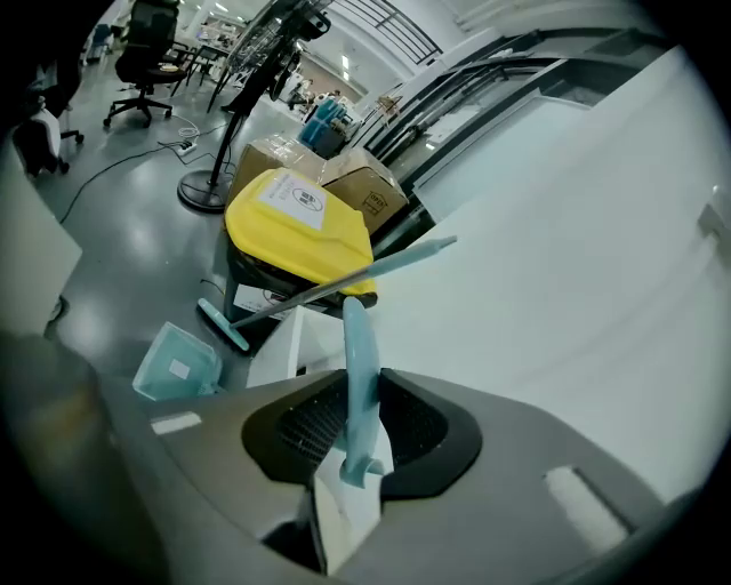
Operator: In the actual world, the spot at (436, 405) is how far from the spot at (471, 421)? I need it in centimeters. Digits only.
Robot: 1.6
Operator: Which has more distance from the camera: the spot at (436, 405) or the spot at (351, 131)?
Robot: spot at (351, 131)
Operator: Is the spot at (471, 421) in excess of 3 centimeters from the lens? Answer yes or no.
Robot: Yes
